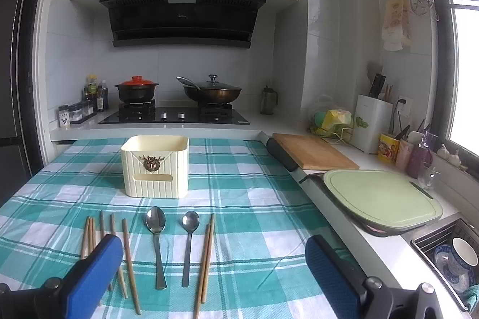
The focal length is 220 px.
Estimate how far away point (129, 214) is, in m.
0.474
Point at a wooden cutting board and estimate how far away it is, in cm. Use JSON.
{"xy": [311, 152], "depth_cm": 68.1}
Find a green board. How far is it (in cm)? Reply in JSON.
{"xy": [385, 201], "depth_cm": 42.3}
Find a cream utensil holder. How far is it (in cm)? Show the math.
Pixel: (155, 162)
Endpoints: (122, 166), (188, 167)
Size in pixels = sqrt((188 - 122)^2 + (167 - 166)^2) = 66 px
True size ≈ 15.9 cm
Depth = focal length * true size / size in pixels = 220 * 15.9 / 66 = 53.0 cm
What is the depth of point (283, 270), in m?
0.347
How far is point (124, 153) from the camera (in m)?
0.488
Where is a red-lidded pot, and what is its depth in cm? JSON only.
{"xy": [135, 90], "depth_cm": 107.7}
